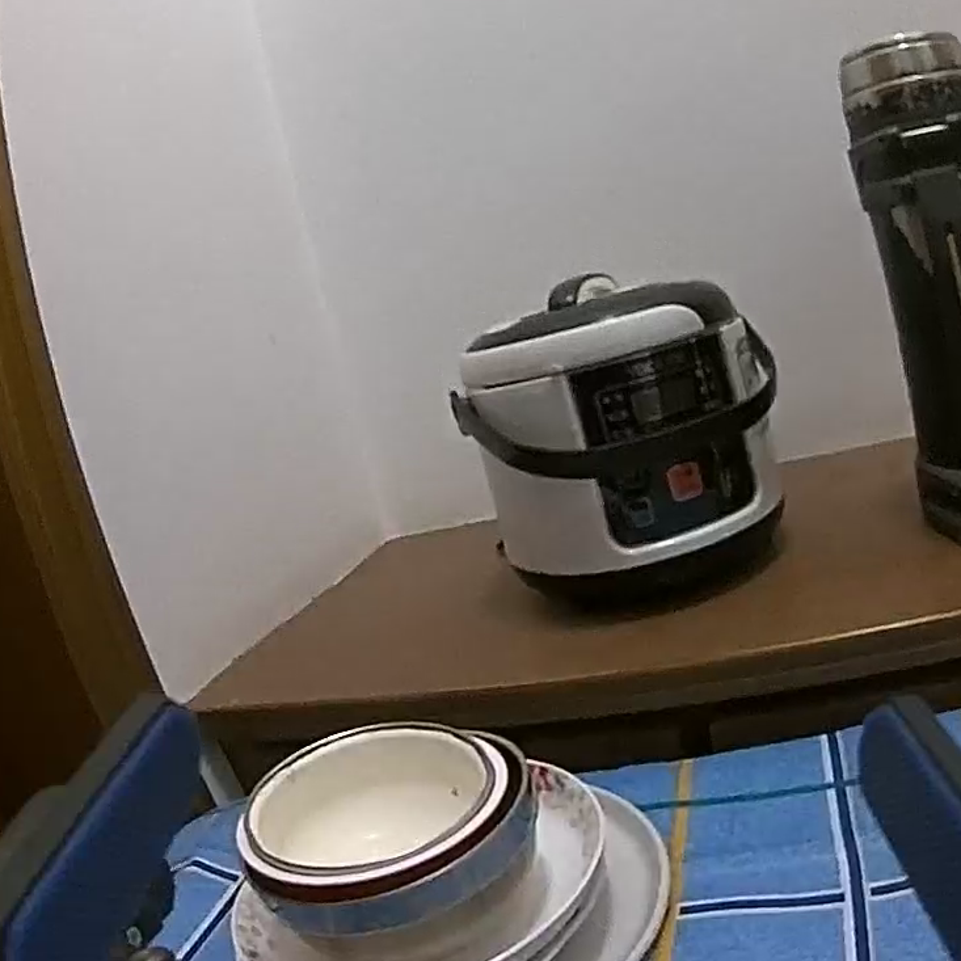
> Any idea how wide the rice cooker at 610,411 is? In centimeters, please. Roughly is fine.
20 cm
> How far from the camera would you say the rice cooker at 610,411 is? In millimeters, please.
489 mm
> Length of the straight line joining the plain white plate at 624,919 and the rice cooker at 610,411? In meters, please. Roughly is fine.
0.29 m
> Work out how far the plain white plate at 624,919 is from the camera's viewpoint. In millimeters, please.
309 mm
